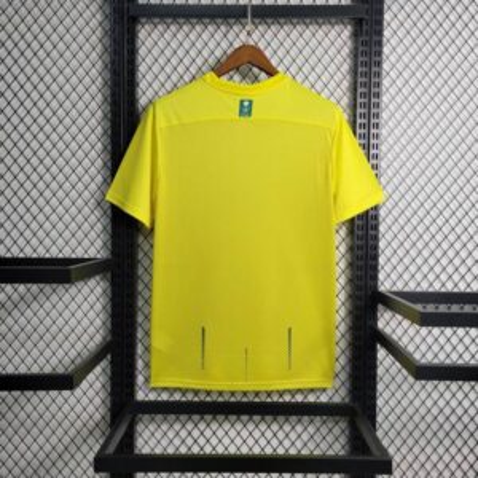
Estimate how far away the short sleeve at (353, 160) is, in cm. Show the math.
Endpoints: (340, 110), (344, 221)
Real size ≈ 26.3 cm
Size in pixels = √((344 − 340)² + (221 − 110)²) = 111 px
Focal length ≈ 480 px
Distance from the camera = focal length × real size ÷ size in pixels = 480 × 26.3 ÷ 111 = 113.7 cm
